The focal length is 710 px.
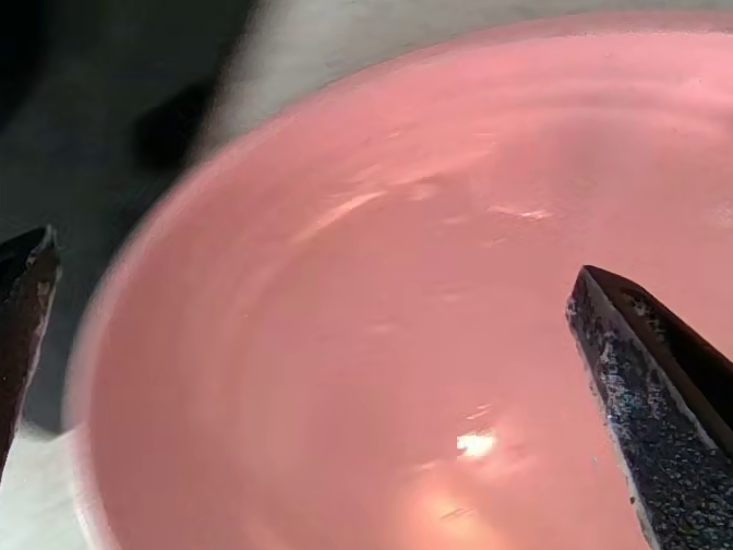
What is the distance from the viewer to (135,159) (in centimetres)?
15.0

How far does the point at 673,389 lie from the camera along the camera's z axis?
100mm

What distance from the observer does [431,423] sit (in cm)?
17.5

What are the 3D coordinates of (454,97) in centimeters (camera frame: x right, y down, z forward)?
(1.7, -3.5, 14.5)

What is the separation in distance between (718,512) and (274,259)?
9.8 centimetres

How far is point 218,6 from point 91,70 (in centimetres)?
3.1

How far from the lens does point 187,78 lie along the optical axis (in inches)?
5.67

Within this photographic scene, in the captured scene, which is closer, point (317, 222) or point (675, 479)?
point (675, 479)

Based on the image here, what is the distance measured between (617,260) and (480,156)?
38 mm

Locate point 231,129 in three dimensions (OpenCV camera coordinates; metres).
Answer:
(-0.028, -0.031, 0.147)

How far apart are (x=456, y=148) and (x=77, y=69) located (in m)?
0.081

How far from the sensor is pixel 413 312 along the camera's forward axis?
6.45 inches

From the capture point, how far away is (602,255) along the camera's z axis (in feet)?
0.530

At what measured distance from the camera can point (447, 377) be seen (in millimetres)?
170

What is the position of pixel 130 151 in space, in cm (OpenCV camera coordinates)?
(-5.1, -2.7, 14.9)

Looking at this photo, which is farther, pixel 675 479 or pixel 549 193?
pixel 549 193

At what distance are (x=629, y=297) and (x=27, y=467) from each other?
0.163 m

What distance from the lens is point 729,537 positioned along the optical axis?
0.288 feet

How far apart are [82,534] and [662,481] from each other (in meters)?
0.166

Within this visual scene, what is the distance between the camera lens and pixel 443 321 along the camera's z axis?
16.5 centimetres
